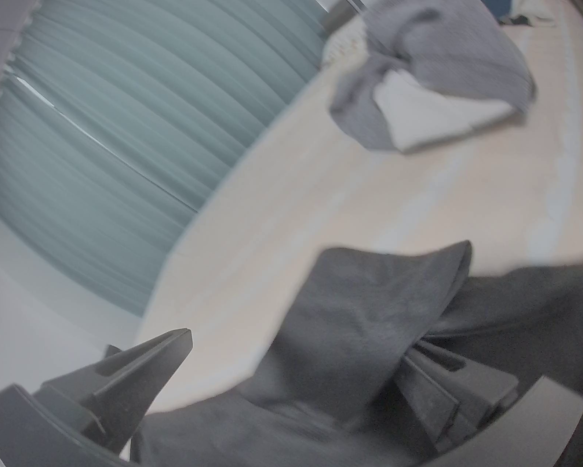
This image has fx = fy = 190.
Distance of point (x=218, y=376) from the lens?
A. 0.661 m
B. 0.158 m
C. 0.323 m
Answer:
B.
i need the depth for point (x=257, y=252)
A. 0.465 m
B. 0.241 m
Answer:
B.
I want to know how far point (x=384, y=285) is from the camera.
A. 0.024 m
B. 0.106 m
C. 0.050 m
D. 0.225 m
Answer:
B.
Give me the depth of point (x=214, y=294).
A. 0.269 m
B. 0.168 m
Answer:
A.
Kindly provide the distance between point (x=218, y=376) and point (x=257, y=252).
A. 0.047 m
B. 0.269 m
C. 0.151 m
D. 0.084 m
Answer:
C.
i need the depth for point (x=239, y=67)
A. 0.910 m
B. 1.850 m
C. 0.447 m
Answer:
A.
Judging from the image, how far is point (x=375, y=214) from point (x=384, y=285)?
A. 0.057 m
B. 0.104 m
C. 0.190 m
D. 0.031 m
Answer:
A.
